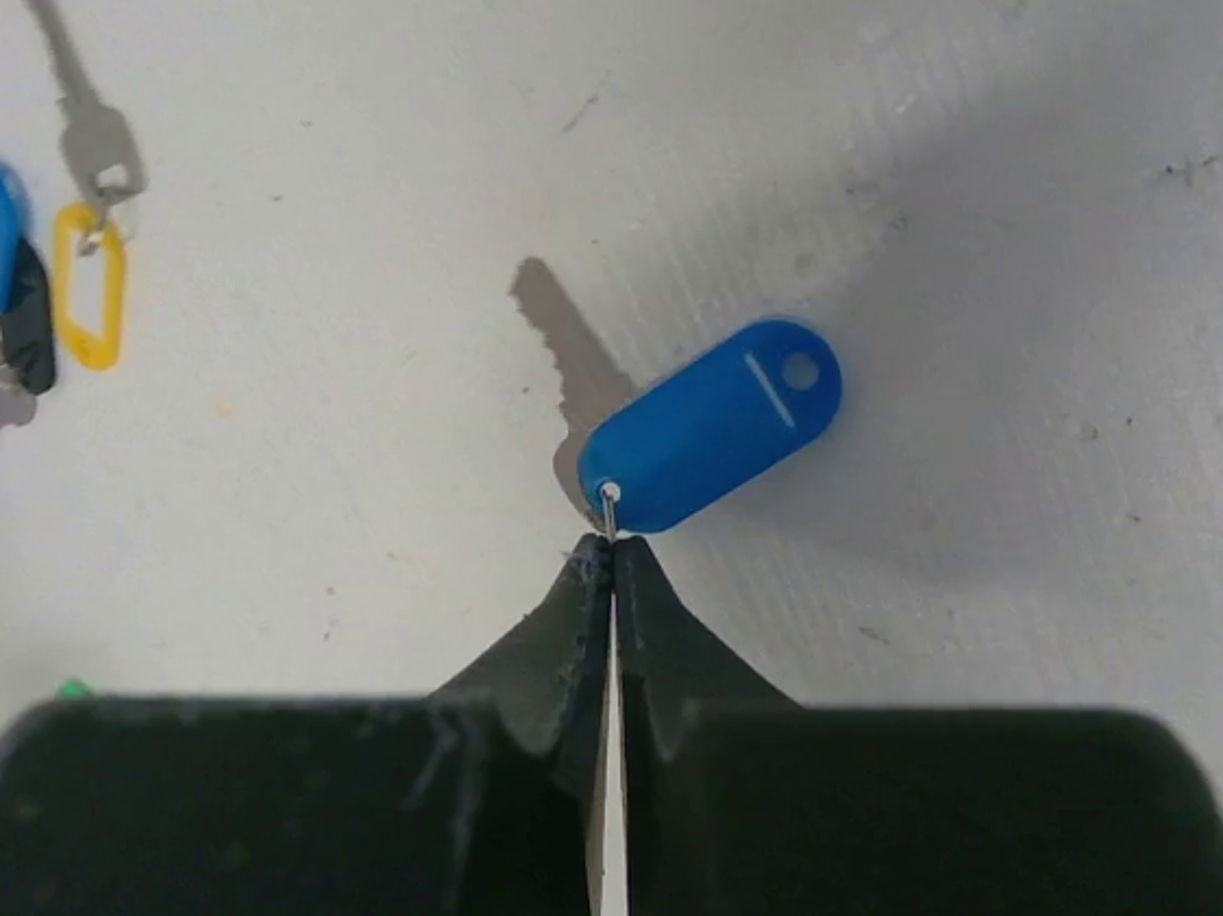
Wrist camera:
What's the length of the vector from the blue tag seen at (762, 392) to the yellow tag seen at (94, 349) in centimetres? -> 19.5cm.
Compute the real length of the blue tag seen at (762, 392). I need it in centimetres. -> 5.1cm.
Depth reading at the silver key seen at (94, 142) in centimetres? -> 20.3cm.
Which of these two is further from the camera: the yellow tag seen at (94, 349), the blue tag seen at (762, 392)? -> The yellow tag.
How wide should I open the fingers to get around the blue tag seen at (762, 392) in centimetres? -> 2.2cm.
